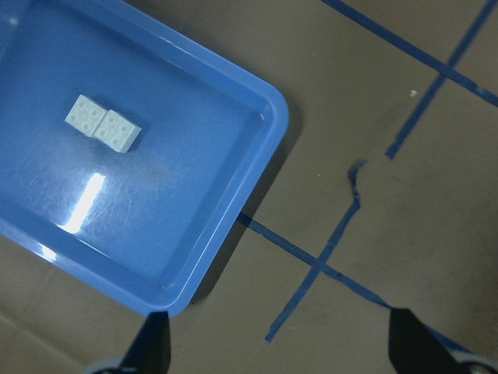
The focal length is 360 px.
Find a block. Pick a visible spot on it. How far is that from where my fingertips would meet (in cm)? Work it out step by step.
Where the fingertips would meet: at (277, 317), depth: about 16.0 cm
Block: at (85, 116), depth: about 37.1 cm
Ahead = object depth - fingertip depth = 37.1 - 16.0 = 21.1 cm
Right of the fingertips: about -18.1 cm
Down from the fingertips: about -13.0 cm
Straight-line distance = sqrt(ahead^2 + right^2 + down^2) = sqrt(21.1^2 + (-18.1)^2 + (-13.0)^2) = 30.7 cm
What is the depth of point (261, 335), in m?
0.396
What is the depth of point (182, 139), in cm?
38.7
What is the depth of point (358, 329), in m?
0.390
